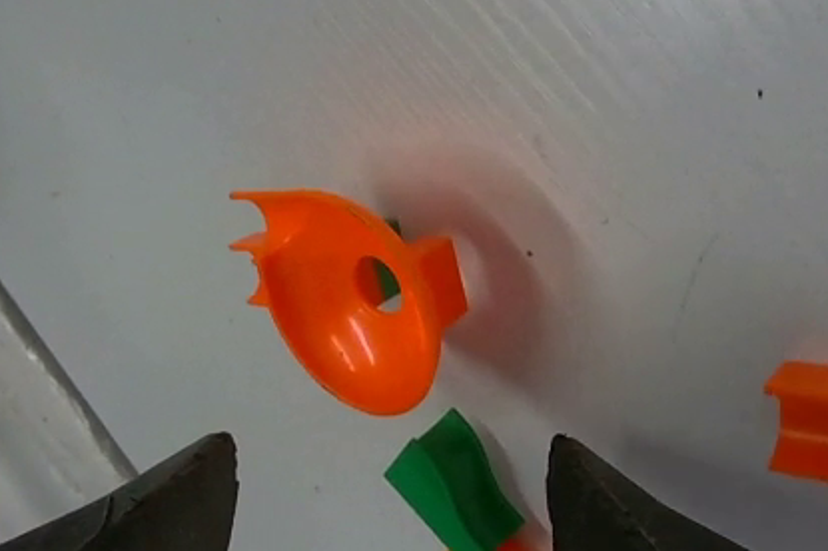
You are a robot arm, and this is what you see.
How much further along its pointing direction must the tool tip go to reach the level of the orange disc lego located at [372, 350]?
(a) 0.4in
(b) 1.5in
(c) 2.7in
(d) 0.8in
(d) 0.8in
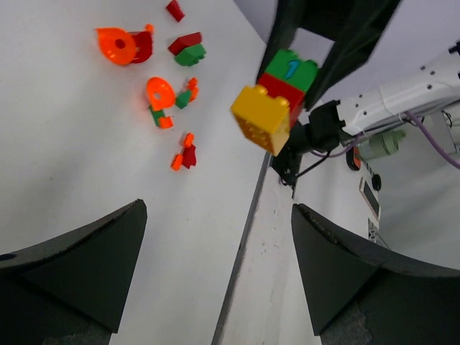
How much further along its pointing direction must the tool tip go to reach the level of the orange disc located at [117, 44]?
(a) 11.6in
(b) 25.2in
(a) 11.6in
